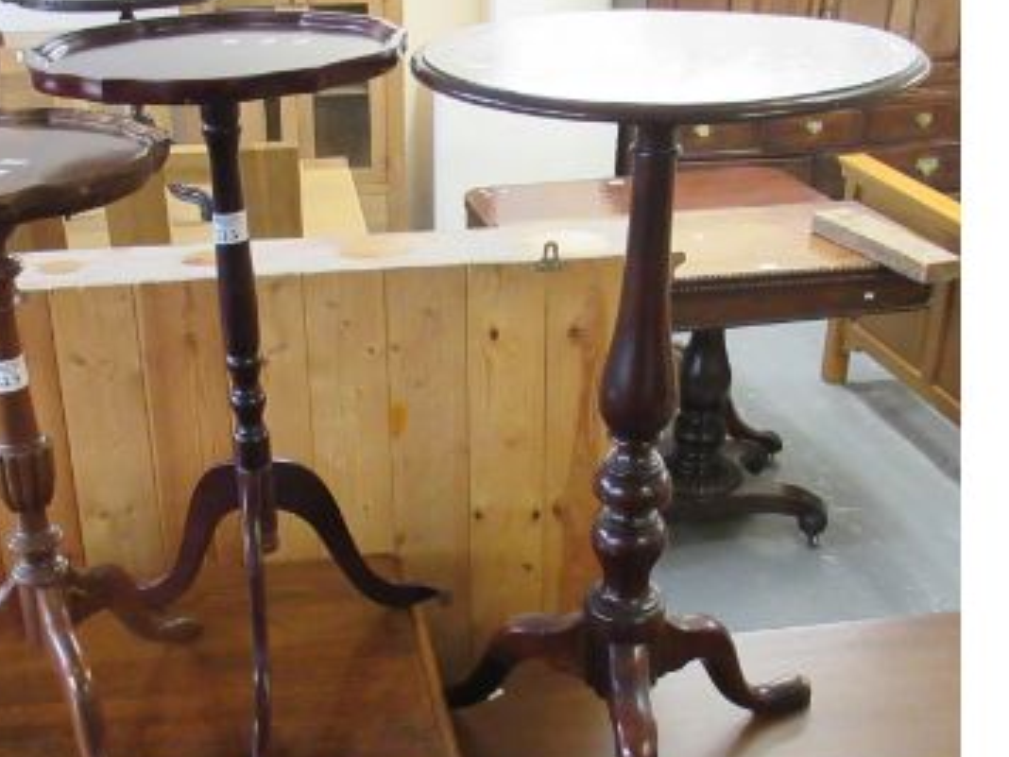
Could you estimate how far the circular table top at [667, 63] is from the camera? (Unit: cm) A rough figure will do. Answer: 153 cm
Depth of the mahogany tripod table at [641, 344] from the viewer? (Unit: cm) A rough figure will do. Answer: 161 cm
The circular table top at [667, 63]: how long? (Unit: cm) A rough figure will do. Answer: 40 cm
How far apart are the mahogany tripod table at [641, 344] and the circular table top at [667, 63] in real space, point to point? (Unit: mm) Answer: 228 mm
